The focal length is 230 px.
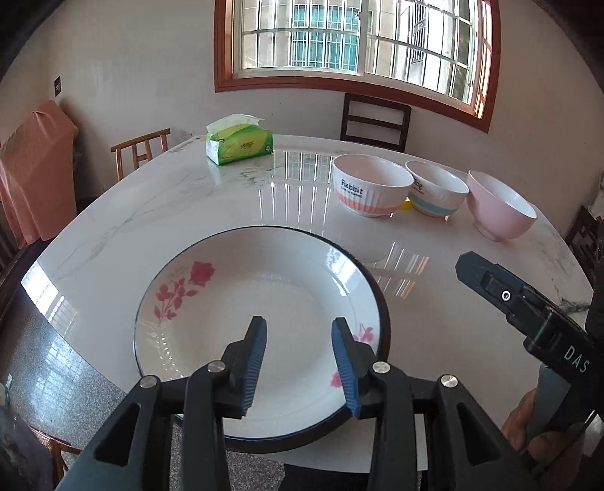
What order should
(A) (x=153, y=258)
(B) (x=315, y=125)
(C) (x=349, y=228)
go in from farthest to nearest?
(B) (x=315, y=125)
(C) (x=349, y=228)
(A) (x=153, y=258)

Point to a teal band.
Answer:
(434, 207)

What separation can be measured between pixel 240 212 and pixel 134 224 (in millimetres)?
171

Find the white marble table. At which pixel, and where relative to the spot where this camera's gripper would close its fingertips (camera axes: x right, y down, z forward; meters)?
(189, 196), offset (-0.176, -0.139, 0.206)

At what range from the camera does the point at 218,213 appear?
300 millimetres

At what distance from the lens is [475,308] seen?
0.639 feet

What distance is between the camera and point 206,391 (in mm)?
62

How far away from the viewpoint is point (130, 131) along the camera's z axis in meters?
1.111

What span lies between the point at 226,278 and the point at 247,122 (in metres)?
0.405

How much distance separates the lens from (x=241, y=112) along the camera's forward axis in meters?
1.029

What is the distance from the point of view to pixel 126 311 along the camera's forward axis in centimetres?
18.2

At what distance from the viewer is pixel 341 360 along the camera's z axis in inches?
3.55

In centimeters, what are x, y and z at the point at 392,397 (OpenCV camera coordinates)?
(3.0, 4.3, 6.0)

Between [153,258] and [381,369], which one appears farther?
[153,258]

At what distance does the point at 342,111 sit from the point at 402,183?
35.59 inches

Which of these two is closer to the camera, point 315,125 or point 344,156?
point 344,156

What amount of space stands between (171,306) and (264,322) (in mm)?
96

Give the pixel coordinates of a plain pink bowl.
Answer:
(499, 206)

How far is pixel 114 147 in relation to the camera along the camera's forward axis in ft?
3.082

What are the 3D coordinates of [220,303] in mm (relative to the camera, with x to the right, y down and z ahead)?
(-63, 34, 180)
